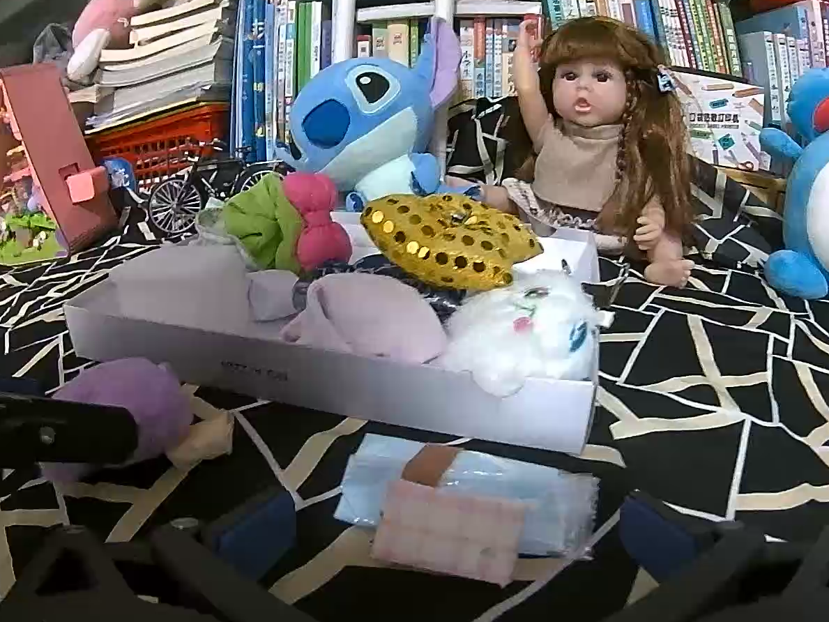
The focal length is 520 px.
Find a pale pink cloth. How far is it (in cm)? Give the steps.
Location: (431, 528)
Edge pixels: (382, 516), (517, 545)
Size in pixels = √((517 - 382)² + (545 - 516)²) = 138 px
Physical size ≈ 4.2 cm
Distance = focal length × physical size / size in pixels = 520 × 4.2 / 138 = 15.8 cm
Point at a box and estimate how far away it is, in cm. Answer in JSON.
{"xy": [245, 355], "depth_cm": 22.3}
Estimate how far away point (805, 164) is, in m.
0.368
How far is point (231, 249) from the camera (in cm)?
26.1
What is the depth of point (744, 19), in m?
0.480
